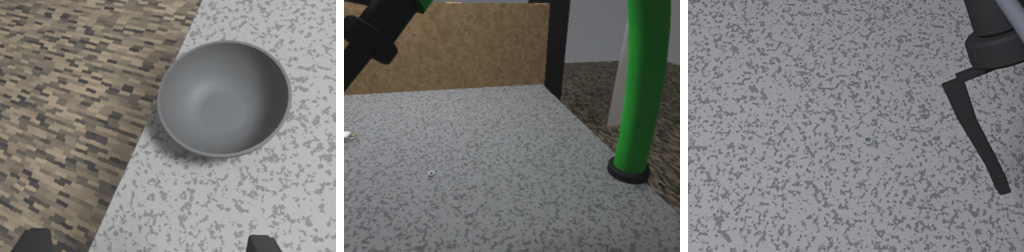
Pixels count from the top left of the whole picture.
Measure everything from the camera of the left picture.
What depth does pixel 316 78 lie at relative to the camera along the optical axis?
1.176 ft

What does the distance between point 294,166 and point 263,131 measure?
0.159ft

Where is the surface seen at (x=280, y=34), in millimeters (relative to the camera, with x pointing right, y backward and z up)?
(143, -391, 117)

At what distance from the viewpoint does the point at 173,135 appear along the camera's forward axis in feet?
1.027

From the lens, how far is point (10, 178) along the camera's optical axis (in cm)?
135.9

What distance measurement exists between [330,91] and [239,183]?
0.485 feet

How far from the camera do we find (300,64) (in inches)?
14.56

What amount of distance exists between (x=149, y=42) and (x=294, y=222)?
1.309 metres

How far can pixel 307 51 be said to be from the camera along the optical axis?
37.4 centimetres

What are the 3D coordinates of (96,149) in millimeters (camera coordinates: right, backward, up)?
(-319, -1326, -105)

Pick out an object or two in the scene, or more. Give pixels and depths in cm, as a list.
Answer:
- bowl [224,99]: 36.8 cm

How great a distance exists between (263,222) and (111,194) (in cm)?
99.5

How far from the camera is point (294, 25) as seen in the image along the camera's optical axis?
0.392m

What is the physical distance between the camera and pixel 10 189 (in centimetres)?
133.8

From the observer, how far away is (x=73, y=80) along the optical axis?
150.4 cm
